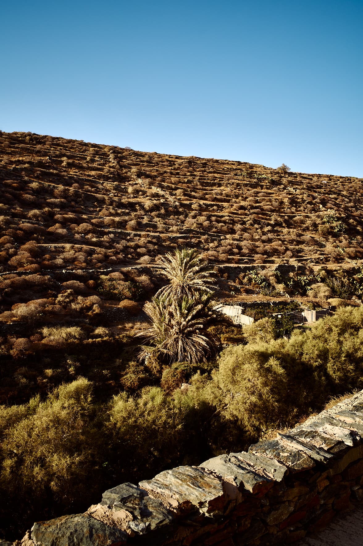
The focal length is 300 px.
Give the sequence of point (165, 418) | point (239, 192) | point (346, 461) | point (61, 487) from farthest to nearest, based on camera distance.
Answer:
point (239, 192)
point (165, 418)
point (61, 487)
point (346, 461)

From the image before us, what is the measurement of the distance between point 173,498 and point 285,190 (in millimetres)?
63739

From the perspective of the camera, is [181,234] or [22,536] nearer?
[22,536]

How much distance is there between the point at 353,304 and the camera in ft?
88.5

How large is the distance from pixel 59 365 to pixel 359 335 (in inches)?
520

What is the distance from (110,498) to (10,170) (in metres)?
48.2

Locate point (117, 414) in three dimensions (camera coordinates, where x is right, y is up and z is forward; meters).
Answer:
(-1.62, -3.58, 7.69)

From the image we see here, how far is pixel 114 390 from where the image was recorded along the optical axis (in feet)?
42.8

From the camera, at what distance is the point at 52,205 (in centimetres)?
3809

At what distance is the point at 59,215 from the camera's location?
3597 centimetres

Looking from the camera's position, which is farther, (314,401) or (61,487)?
(314,401)

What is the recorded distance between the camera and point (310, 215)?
167 ft

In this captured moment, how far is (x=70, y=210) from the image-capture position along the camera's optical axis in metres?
39.0

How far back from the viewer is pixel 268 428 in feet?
27.6

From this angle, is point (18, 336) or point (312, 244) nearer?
point (18, 336)

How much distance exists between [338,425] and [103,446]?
16.4 ft

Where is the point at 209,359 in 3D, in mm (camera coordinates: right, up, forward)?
(1363, -4192, 14695)

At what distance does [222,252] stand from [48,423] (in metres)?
31.4

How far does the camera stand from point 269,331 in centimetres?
1411

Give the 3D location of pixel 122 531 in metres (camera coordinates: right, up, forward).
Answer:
(-0.61, -2.64, 3.10)

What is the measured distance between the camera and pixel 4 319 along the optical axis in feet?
59.7

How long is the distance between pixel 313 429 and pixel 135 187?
160 ft

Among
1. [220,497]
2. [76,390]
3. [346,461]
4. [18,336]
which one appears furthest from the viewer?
[18,336]
